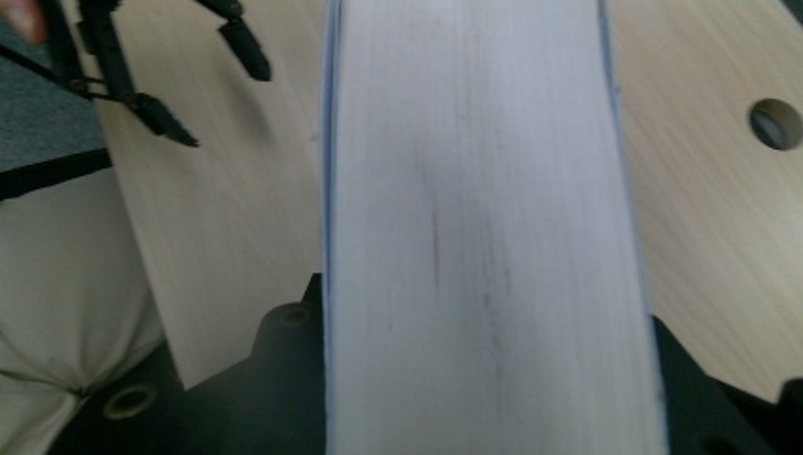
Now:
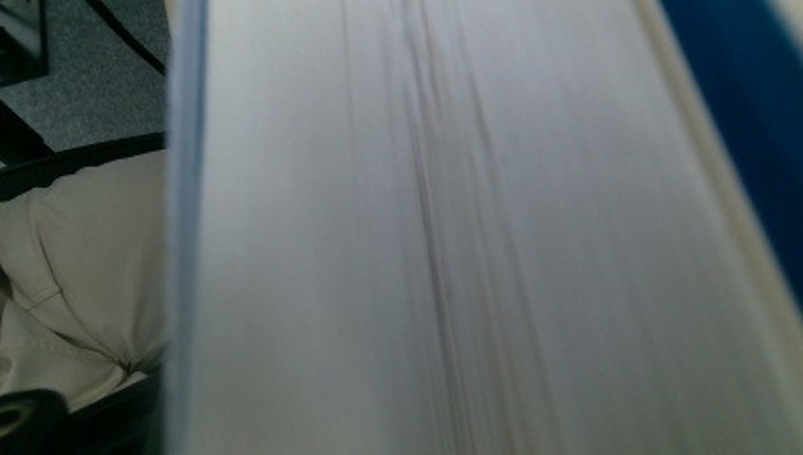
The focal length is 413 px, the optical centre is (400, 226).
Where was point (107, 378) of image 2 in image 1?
[58, 406]
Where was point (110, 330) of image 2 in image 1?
[56, 361]
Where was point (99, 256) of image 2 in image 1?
[35, 291]
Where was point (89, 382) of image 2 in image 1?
[39, 413]
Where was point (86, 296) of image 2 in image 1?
[25, 331]
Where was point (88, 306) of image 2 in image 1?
[28, 340]
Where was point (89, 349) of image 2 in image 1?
[36, 381]
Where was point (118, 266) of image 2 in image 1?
[56, 298]
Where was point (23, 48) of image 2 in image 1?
out of view
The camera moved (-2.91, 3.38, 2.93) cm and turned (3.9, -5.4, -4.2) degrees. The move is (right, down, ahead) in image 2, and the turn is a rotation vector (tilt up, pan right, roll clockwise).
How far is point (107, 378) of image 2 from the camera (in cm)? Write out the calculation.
Match in image 1: (58, 406)
Lens distortion: small
Without the rotation = (58, 406) rotated by (-3.9, 5.4, 4.2) degrees = (98, 403)
Shift in y = 403 - 378 = 25 px
Pixels from centre = 403 - 226 = 177 px
Depth = (focal length · move down - pixels from centre · move ahead) / shift = (413 · 3.38 - 177 · 2.93) / 25 = (1395.94 - 518.61) / 25 = 877.33 / 25 = 35.1 cm
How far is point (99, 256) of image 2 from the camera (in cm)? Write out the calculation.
Match in image 1: (35, 291)
Lens distortion: small
Without the rotation = (35, 291) rotated by (-3.9, 5.4, 4.2) degrees = (91, 290)
Shift in y = 290 - 256 = 34 px
Pixels from centre = 290 - 226 = 64 px
Depth = (focal length · move down - pixels from centre · move ahead) / shift = (413 · 3.38 - 64 · 2.93) / 34 = (1395.94 - 187.52) / 34 = 1208.42 / 34 = 35.5 cm
